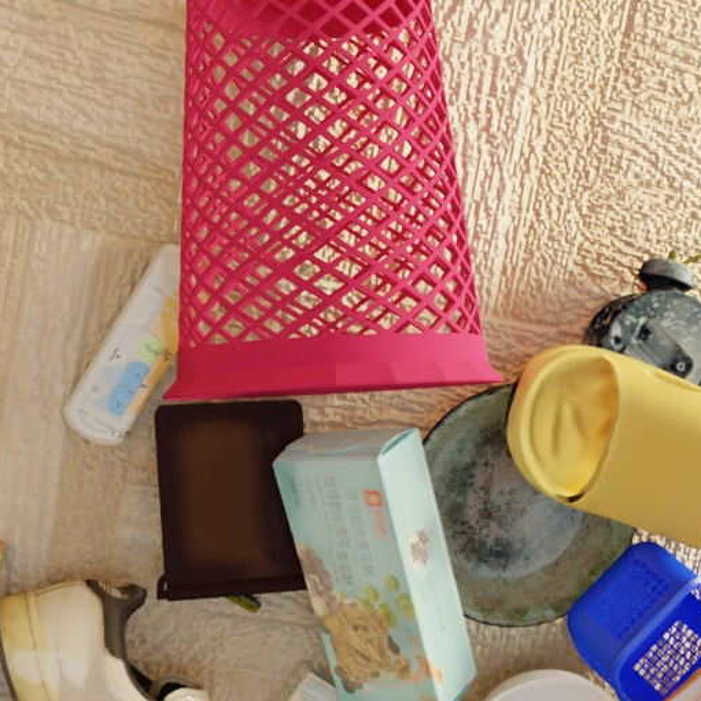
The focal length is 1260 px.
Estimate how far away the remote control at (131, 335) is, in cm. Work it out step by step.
Edges: (179, 247), (70, 427)
Actual size across the line of sight ≈ 12.3 cm
Size in the image = sqrt((179 - 70)^2 + (427 - 247)^2) = 210 px
Distance = focal length * actual size / size in the image = 1260 * 12.3 / 210 = 73.8 cm
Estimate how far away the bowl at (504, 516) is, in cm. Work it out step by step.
Edges: (428, 431), (574, 603)
Actual size across the line of sight ≈ 14.5 cm
Size in the image = sqrt((574 - 428)^2 + (603 - 431)^2) = 226 px
Distance = focal length * actual size / size in the image = 1260 * 14.5 / 226 = 80.8 cm
